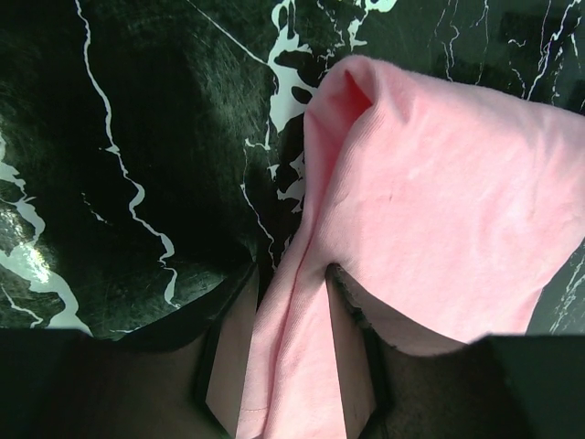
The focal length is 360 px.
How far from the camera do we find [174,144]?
11.3 centimetres

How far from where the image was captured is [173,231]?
12.6cm

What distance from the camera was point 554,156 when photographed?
7.48 inches

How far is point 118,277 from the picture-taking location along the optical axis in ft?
0.407

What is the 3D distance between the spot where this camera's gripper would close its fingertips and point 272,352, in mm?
45

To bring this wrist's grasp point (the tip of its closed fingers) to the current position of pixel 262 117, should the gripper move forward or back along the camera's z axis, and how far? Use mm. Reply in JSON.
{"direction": "back", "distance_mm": 26}

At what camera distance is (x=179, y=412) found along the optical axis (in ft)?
0.202

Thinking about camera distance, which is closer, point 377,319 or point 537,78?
point 377,319

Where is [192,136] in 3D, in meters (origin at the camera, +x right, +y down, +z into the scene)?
(-0.033, -0.028, 0.114)

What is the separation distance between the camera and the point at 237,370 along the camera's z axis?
4.22 inches

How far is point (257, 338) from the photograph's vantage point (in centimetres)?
16.0

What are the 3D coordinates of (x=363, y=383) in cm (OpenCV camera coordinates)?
(1.4, 3.3, 7.3)

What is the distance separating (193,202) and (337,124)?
5.9 cm

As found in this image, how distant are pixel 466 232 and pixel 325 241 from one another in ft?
0.312

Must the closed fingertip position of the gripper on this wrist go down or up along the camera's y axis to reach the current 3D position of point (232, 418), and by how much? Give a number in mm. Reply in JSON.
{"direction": "down", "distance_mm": 36}

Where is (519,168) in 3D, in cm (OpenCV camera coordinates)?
(11.6, -2.8, 18.2)

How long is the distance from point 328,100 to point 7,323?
12.9cm

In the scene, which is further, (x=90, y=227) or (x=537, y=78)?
(x=537, y=78)

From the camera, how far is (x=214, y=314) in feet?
0.284

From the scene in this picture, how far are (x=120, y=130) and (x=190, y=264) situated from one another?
5.5 centimetres

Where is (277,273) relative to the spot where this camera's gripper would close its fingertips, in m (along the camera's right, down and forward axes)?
(-0.005, 0.002, 0.002)

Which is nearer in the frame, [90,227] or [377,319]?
[377,319]

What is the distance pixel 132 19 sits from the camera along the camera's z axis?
0.303 feet

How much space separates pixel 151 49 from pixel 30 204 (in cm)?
5.6

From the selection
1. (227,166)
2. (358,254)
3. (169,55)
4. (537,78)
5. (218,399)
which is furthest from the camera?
(537,78)

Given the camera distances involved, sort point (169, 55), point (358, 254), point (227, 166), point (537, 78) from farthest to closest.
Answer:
point (537, 78)
point (358, 254)
point (227, 166)
point (169, 55)

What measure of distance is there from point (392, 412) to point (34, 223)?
4.22 inches
